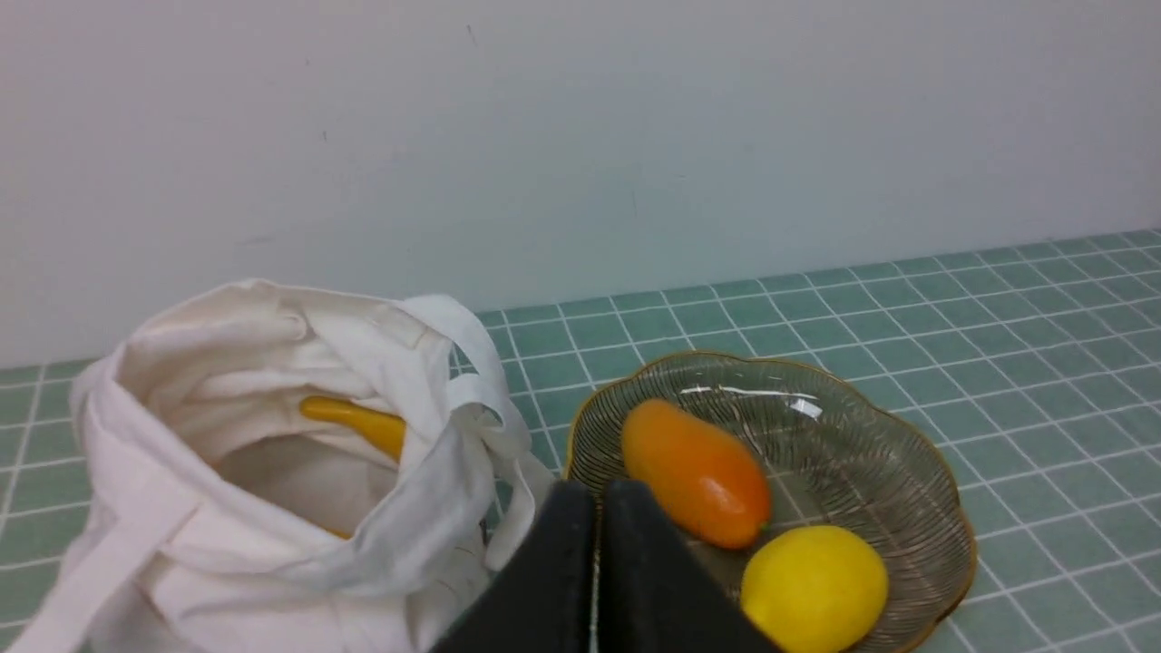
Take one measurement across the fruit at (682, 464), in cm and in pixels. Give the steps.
Actual span ≈ 10.7 cm
Opposite edges: (624, 426), (767, 521)
Span in the image = √((767 − 624)² + (521 − 426)²) = 172 px
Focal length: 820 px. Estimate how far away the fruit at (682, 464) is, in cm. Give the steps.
Depth = focal length × actual span ÷ span in the image = 820 × 10.7 ÷ 172 = 51.0 cm
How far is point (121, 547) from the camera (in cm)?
33.0
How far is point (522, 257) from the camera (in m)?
0.662
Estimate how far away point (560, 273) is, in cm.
68.5
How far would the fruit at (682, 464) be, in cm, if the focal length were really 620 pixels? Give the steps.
Depth = focal length × actual span ÷ span in the image = 620 × 10.7 ÷ 172 = 38.6 cm
